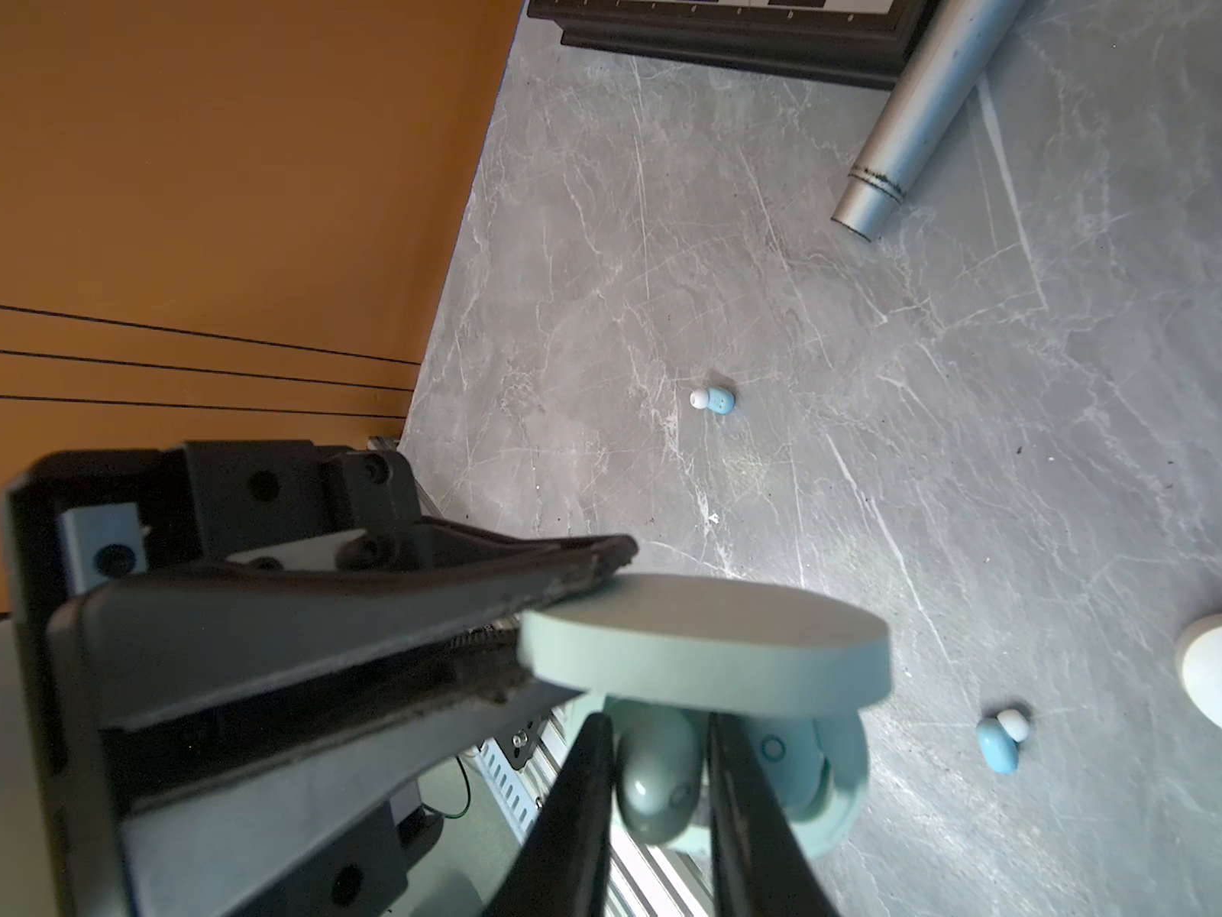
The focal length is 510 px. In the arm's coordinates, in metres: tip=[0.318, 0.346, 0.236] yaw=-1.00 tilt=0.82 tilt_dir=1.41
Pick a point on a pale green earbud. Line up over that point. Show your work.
Pale green earbud: pixel (658, 782)
Going straight down, the gripper lands at: (654, 736)
Gap right in the picture ≈ 0.007 m
Gap up in the picture ≈ -0.002 m
Picture right, in the arm's axes = (cos(yaw), sin(yaw)) = (cos(-1.00), sin(-1.00)) = (0.540, -0.841)
Picture up, in the arm's axes = (-sin(yaw), cos(yaw)) = (0.841, 0.540)
Move = gap right × picture right + gap up × picture up = 0.007 × (0.540, -0.841) + (-0.002) × (0.841, 0.540) = (0.002, -0.007) m
Goal = tip + move = (0.318, 0.346) + (0.002, -0.007) = (0.320, 0.339) m
Length of the move = √(0.002² + (-0.007)²) = 0.007 m
Lined up before the move (within 0.02 m)? 0.007 < 0.02, so yes
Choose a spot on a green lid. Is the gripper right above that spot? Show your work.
Green lid: pixel (704, 643)
Going straight down, the gripper lands at: (654, 736)
Gap right in the picture ≈ 0.023 m
Gap up in the picture ≈ 0.025 m
Picture right, in the arm's axes = (cos(yaw), sin(yaw)) = (cos(-1.00), sin(-1.00)) = (0.540, -0.841)
Picture up, in the arm's axes = (-sin(yaw), cos(yaw)) = (0.841, 0.540)
Move = gap right × picture right + gap up × picture up = 0.023 × (0.540, -0.841) + 0.025 × (0.841, 0.540) = (0.033, -0.006) m
Goal = tip + move = (0.318, 0.346) + (0.033, -0.006) = (0.351, 0.340) m
Length of the move = √(0.033² + (-0.006)²) = 0.034 m
Lined up (within 0.02 m)? 0.034 ≥ 0.02, so no
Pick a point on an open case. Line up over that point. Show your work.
Open case: pixel (832, 778)
Going straight down, the gripper lands at: (654, 736)
Gap right in the picture ≈ 0.027 m
Gap up in the picture ≈ -0.006 m
Picture right, in the arm's axes = (cos(yaw), sin(yaw)) = (cos(-1.00), sin(-1.00)) = (0.540, -0.841)
Picture up, in the arm's axes = (-sin(yaw), cos(yaw)) = (0.841, 0.540)
Move = gap right × picture right + gap up × picture up = 0.027 × (0.540, -0.841) + (-0.006) × (0.841, 0.540) = (0.010, -0.026) m
Goal = tip + move = (0.318, 0.346) + (0.010, -0.026) = (0.328, 0.320) m
Length of the move = √(0.010² + (-0.026)²) = 0.028 m
Lined up before the move (within 0.02 m)? 0.028 ≥ 0.02, so no
